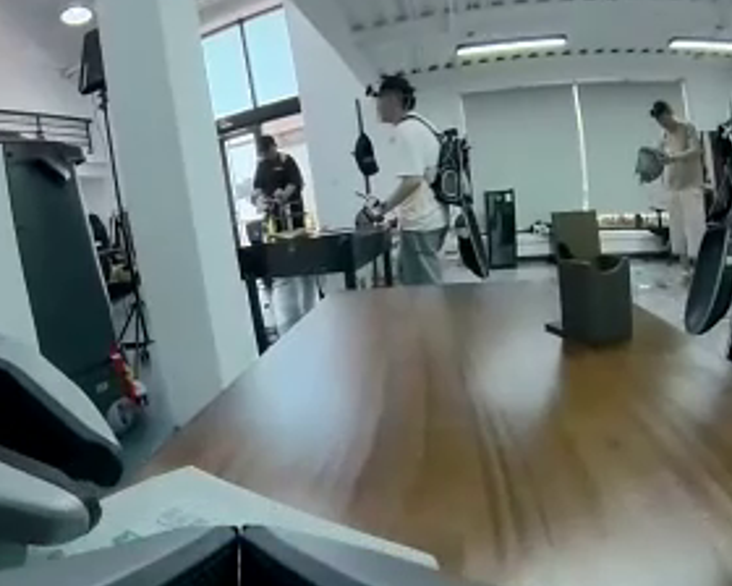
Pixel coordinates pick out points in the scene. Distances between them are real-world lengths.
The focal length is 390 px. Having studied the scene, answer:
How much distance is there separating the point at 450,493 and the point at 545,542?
0.067m

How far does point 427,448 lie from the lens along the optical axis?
0.301 metres

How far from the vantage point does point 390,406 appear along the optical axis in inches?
14.58

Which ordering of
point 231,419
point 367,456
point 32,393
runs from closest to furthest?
point 32,393 < point 367,456 < point 231,419

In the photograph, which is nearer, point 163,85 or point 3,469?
point 3,469

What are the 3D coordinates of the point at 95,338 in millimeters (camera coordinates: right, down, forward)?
(-850, 136, 1051)

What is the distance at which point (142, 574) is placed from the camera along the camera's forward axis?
0.185ft

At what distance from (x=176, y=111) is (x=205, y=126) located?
0.443 feet

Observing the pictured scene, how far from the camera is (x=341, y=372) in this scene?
461mm

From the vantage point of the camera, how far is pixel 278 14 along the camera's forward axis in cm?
564.9

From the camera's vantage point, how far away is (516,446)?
11.77 inches

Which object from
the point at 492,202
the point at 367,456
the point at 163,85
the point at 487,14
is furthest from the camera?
the point at 492,202

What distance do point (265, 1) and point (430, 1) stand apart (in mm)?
3495

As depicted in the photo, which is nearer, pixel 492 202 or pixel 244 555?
pixel 244 555

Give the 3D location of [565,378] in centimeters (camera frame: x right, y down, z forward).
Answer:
(21.4, 8.4, 41.6)

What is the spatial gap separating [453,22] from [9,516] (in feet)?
16.341

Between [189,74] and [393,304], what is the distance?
0.871 m

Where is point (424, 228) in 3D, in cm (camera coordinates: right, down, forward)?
(34.6, -37.1, 238.2)

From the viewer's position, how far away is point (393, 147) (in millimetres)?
2272

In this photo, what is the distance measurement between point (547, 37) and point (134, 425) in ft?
17.052

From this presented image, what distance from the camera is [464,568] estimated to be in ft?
0.610

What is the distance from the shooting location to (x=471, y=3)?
12.060ft

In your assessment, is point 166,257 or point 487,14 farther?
point 487,14
